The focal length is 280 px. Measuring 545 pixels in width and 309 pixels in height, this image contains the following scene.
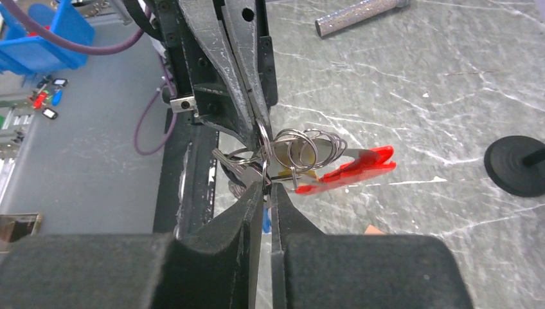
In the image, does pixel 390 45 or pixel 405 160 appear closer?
pixel 405 160

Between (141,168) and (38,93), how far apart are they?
1.335 feet

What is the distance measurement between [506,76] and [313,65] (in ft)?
1.274

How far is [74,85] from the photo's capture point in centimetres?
72.1

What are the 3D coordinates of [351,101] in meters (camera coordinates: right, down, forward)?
(0.156, -0.108, 0.585)

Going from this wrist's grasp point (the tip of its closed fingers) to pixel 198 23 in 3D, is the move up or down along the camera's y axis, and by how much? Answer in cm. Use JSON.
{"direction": "up", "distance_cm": 9.1}

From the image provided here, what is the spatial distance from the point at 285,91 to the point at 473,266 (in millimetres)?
470

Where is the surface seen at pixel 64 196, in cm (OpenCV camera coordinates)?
(-46.4, 9.3, 60.1)

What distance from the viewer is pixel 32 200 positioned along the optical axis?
0.611 meters

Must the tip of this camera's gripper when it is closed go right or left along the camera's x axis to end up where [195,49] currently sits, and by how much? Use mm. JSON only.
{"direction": "left", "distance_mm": 47}

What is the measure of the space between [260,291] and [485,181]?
0.532 metres

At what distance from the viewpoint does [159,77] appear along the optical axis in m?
0.685

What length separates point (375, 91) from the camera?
0.587 m

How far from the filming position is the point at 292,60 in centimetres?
65.0

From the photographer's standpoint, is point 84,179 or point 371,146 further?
point 84,179

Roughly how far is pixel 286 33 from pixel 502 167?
1.724 ft

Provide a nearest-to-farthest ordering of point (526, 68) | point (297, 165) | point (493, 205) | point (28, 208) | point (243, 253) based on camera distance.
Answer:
point (243, 253) < point (297, 165) < point (493, 205) < point (526, 68) < point (28, 208)

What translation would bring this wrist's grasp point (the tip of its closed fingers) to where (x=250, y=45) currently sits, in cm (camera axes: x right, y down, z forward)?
(-0.9, -7.8, 0.6)

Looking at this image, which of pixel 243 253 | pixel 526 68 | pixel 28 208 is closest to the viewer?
pixel 243 253

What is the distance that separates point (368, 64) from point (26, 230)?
0.805 metres

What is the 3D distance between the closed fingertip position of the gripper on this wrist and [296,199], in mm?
384

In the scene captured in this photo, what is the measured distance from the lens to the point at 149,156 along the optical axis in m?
0.605

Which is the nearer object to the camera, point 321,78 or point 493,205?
point 493,205

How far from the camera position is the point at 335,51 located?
25.26 inches

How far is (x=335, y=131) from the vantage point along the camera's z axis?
565 millimetres

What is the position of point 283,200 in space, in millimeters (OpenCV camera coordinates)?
(3, 19, 113)

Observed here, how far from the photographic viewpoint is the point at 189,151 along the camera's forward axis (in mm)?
594
